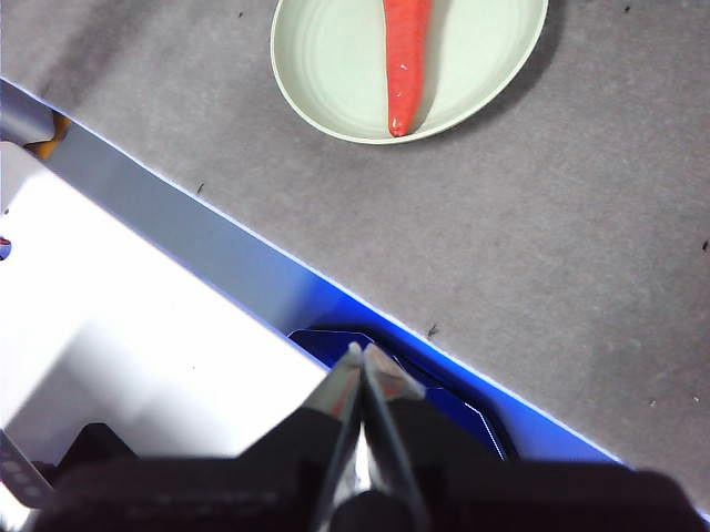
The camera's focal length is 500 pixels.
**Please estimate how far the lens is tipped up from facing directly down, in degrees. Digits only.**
23

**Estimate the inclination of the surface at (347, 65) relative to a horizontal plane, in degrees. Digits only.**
1

